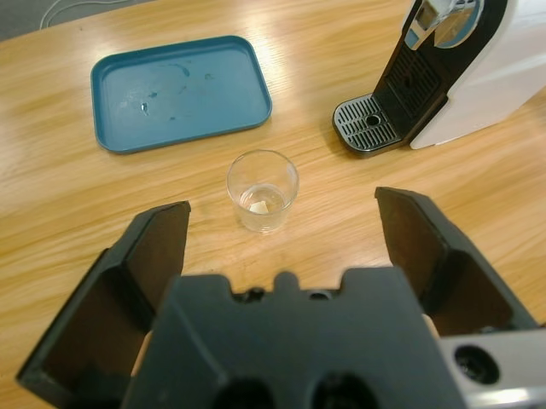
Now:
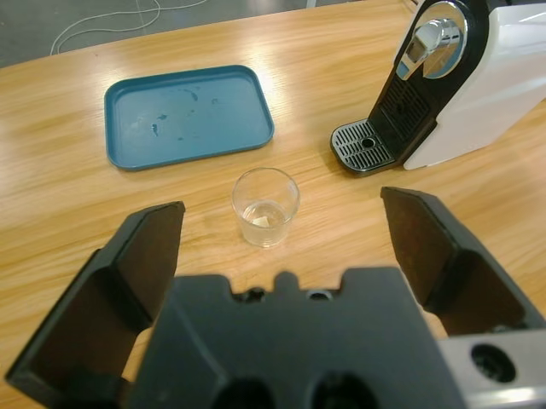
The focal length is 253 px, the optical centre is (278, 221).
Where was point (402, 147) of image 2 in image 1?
[409, 125]
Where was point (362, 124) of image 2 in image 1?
[366, 100]
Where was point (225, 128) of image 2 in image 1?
[220, 106]
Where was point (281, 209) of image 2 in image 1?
[279, 193]
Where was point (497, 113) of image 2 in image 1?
[513, 87]
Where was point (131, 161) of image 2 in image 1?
[122, 143]
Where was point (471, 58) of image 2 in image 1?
[487, 25]
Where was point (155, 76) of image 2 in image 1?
[144, 50]
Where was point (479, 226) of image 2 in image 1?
[488, 208]
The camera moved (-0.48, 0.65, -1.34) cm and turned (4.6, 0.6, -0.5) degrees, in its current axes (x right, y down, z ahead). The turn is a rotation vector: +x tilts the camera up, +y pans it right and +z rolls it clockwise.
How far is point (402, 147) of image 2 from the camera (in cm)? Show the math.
Match in image 1: (409, 125)
Lens distortion: small
With the camera's turn undone = (409, 125) rotated by (-4.6, -0.6, 0.5) degrees = (403, 149)
Parallax in y = 149 - 147 = 2 px, too small to triangulate
Depth ≈ 34.4 cm
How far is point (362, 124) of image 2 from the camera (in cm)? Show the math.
Match in image 1: (366, 100)
Lens distortion: small
With the camera's turn undone = (366, 100) rotated by (-4.6, -0.6, 0.5) degrees = (361, 125)
Parallax in x = 361 - 362 = -1 px, too small to triangulate
Depth ≈ 38.6 cm
